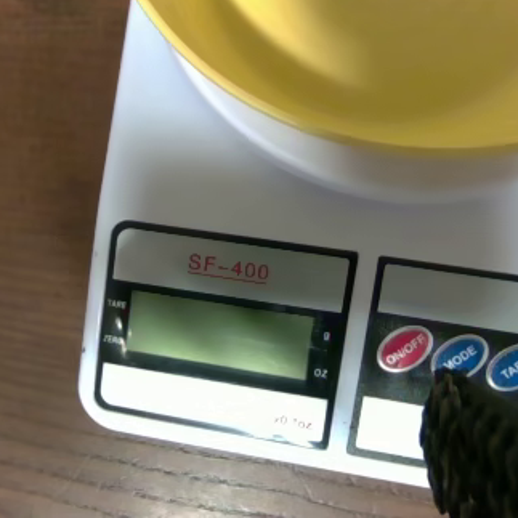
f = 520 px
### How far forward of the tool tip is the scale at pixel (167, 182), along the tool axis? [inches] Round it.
That'd be 3 in.

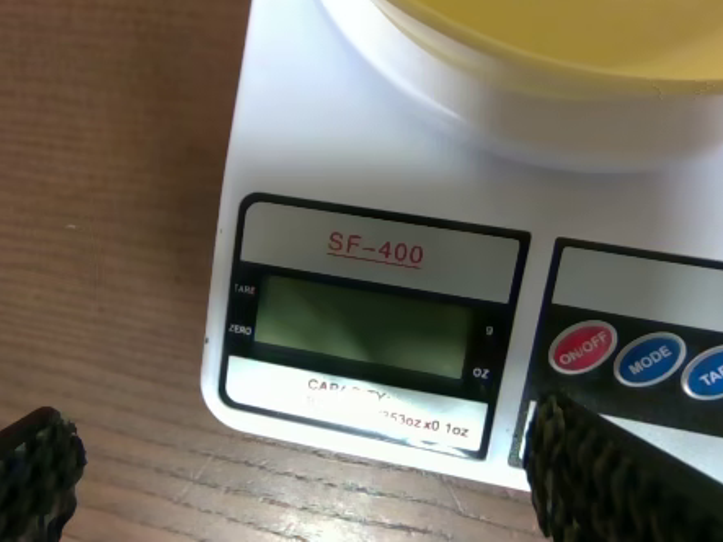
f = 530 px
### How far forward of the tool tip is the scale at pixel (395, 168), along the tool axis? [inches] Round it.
That'd be 2 in.

